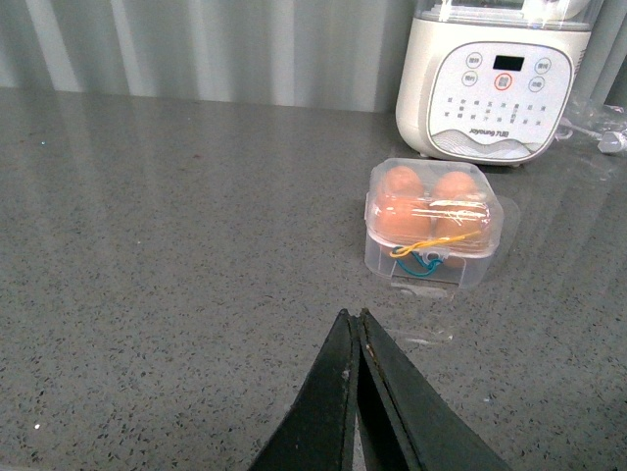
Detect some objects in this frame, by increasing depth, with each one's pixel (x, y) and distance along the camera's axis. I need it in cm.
- orange egg: [470, 220]; 28.1 cm
- orange egg: [399, 221]; 28.5 cm
- yellow rubber band: [403, 251]; 28.6 cm
- clear plastic egg container: [439, 221]; 28.7 cm
- teal rubber band: [431, 266]; 29.2 cm
- orange egg: [453, 185]; 32.3 cm
- orange egg: [400, 181]; 32.4 cm
- white kitchen appliance: [489, 81]; 44.0 cm

